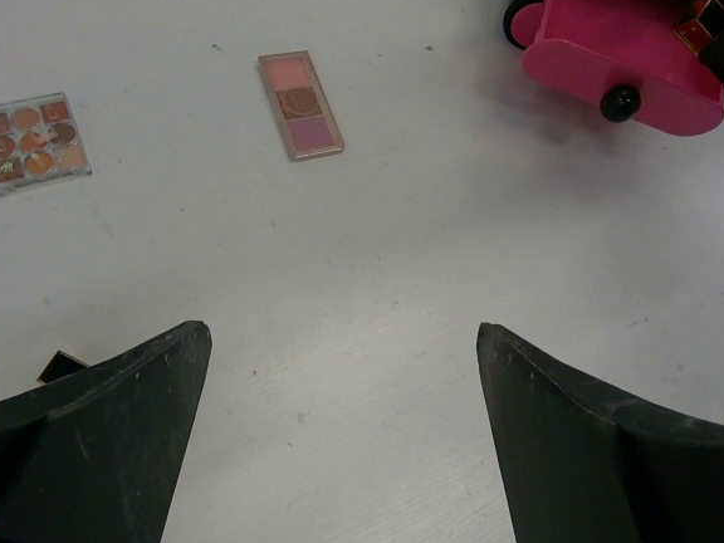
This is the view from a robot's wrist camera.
- How wide do my fingers need to spread to hold the narrow pink palette at column 311, row 132, in m?
= 0.047
- Distance between the tan-pink eyeshadow palette at column 29, row 138 and the narrow pink palette at column 311, row 132 please
Answer in m.
= 0.215
